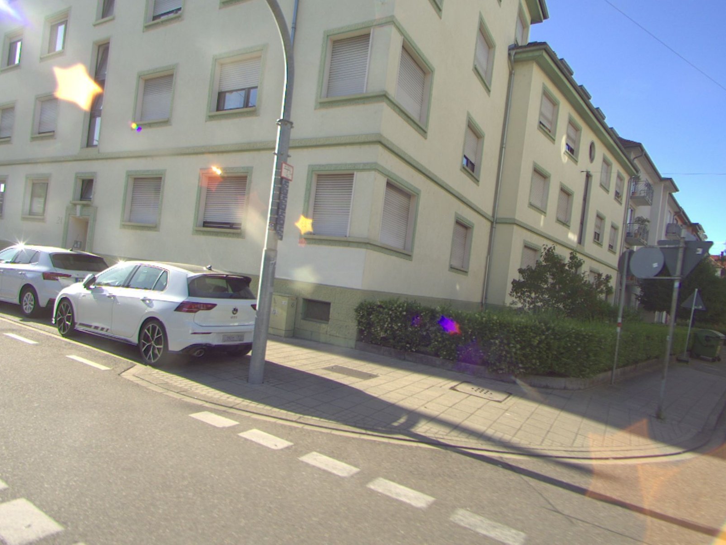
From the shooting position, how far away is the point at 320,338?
33.2ft

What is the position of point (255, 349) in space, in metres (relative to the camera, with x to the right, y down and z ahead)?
(-1.45, 1.00, 6.00)

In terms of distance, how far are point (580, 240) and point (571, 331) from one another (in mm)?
18132

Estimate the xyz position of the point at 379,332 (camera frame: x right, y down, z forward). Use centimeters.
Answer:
(33, 120, 929)

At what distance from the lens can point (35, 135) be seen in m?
18.2

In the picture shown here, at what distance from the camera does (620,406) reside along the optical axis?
8.04m

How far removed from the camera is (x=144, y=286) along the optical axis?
7096 mm

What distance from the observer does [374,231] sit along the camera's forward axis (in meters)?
10.1

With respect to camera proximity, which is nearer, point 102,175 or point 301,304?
point 301,304

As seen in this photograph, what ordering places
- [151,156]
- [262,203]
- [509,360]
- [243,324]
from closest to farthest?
[243,324]
[509,360]
[262,203]
[151,156]

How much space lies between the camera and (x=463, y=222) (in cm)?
1508

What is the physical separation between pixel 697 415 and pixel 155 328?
9439 mm

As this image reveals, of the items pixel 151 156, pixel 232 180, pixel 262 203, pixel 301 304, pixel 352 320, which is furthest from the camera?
pixel 151 156

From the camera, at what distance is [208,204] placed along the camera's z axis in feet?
41.7

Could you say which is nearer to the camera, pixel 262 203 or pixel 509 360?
pixel 509 360

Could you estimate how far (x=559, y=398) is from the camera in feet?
25.4

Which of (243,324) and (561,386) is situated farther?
(561,386)

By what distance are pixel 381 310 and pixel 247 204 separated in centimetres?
478

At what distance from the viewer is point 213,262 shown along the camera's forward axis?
12193 millimetres

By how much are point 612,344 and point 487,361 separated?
9.96 feet

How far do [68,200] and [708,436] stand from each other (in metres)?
19.3

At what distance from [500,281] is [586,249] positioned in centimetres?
972

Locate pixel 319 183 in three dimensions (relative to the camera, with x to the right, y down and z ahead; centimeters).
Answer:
(-105, -204, 1077)
